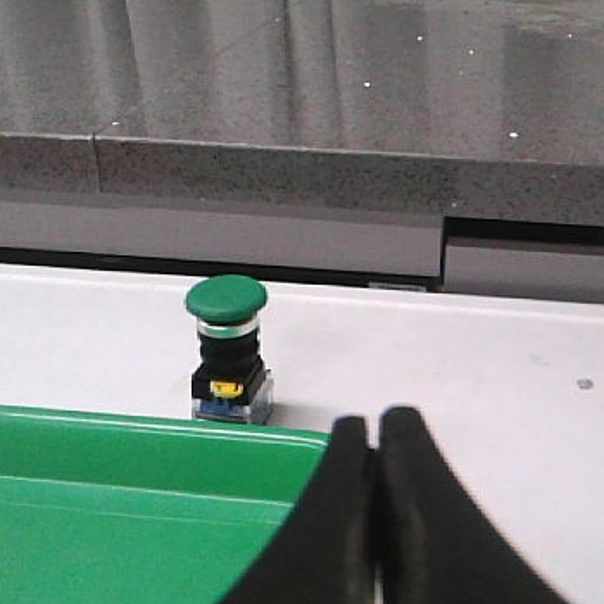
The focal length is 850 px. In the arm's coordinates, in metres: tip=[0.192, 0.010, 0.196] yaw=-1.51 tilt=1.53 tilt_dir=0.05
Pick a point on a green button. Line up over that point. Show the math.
Green button: pixel (223, 299)
Where the gripper would land: below the image
Error right in the image ~ -0.070 m
Error up in the image ~ 0.255 m
Image right, in the arm's axes = (cos(yaw), sin(yaw)) = (cos(-1.51), sin(-1.51)) = (0.061, -0.998)
Image up, in the arm's axes = (-sin(yaw), cos(yaw)) = (0.998, 0.061)
Move = error right * image right + error up * image up = -0.070 * (0.061, -0.998) + 0.255 * (0.998, 0.061) = (0.250, 0.085) m
Target = tip + move = (0.192, 0.010) + (0.250, 0.085) = (0.442, 0.095) m
Distance to move = sqrt(0.250**2 + 0.085**2) = 0.264 m
Lined up before moving (within 0.02 m)? 0.264 >= 0.02, so no
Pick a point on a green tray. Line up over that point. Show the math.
Green tray: pixel (4, 541)
Where the gripper would land: below the image
Error right in the image ~ -0.153 m
Error up in the image ~ 0.185 m
Image right, in the arm's axes = (cos(yaw), sin(yaw)) = (cos(-1.51), sin(-1.51)) = (0.061, -0.998)
Image up, in the arm's axes = (-sin(yaw), cos(yaw)) = (0.998, 0.061)
Move = error right * image right + error up * image up = -0.153 * (0.061, -0.998) + 0.185 * (0.998, 0.061) = (0.175, 0.164) m
Target = tip + move = (0.192, 0.010) + (0.175, 0.164) = (0.367, 0.174) m
Distance to move = sqrt(0.175**2 + 0.164**2) = 0.240 m
Lined up before moving (within 0.02 m)? 0.240 >= 0.02, so no
